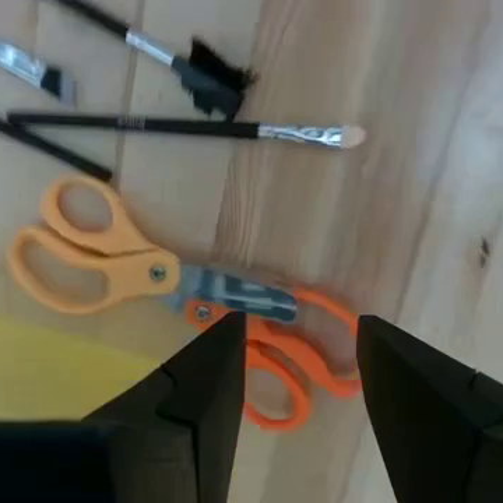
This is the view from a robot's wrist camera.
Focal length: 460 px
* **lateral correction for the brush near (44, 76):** left
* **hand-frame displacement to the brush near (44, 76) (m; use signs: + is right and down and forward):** -0.098, -0.059, 0.098
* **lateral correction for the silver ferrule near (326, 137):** right
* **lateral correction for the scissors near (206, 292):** left
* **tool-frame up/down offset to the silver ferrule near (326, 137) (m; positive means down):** -0.037
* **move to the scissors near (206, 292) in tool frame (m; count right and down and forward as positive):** -0.033, 0.024, 0.072
